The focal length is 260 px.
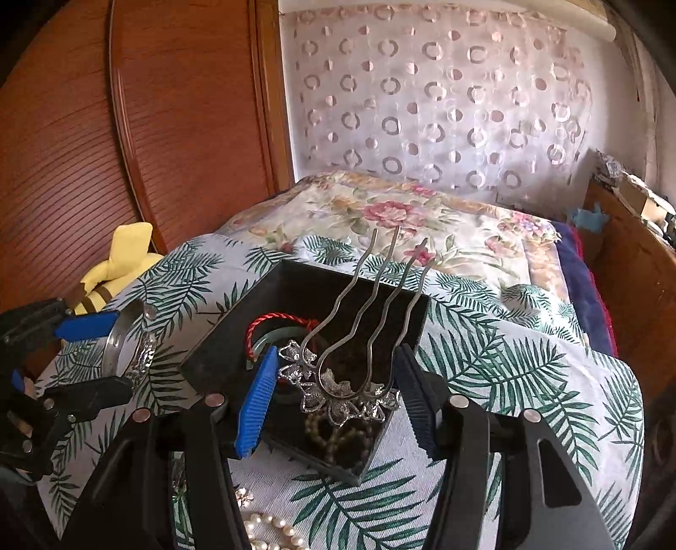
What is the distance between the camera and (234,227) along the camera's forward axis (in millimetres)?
895

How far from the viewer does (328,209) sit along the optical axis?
1.063m

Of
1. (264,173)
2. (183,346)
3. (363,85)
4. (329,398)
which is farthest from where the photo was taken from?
(363,85)

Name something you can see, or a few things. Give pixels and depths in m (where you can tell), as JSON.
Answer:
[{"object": "red cord", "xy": [276, 315]}, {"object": "silver hair comb", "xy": [342, 410], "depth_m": 0.103}, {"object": "wooden headboard", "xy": [169, 127], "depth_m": 0.652}, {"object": "pearl strand", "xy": [274, 529]}, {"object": "box", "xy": [236, 325], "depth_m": 0.183}]

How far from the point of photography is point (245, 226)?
2.934ft

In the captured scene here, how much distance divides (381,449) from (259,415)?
10.6cm

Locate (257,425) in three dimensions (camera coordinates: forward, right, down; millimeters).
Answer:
(79, -28, 49)

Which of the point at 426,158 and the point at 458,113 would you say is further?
the point at 426,158

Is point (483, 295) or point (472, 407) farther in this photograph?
point (483, 295)

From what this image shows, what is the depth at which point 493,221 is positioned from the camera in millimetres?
973

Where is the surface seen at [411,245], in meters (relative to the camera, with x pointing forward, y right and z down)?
(0.831, 0.245, -0.132)

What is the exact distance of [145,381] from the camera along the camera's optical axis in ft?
0.618

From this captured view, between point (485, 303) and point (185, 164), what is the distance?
3.590ft

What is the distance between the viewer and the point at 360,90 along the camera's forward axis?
154.6cm

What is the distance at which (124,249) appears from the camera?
466 millimetres

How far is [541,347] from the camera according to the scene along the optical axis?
0.186 meters

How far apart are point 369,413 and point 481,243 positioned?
92.0 centimetres

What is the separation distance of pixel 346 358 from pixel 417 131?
1.912 metres
